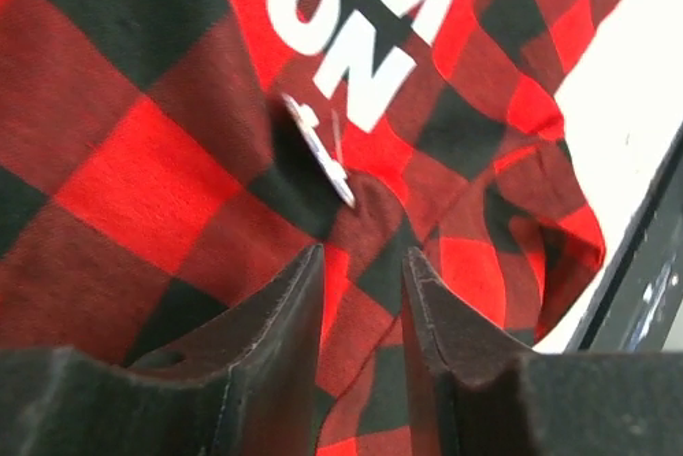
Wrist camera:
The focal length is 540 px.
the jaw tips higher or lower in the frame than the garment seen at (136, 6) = lower
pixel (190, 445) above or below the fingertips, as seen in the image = below
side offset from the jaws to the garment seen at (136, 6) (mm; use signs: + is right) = -59
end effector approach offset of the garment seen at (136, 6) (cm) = 4.7
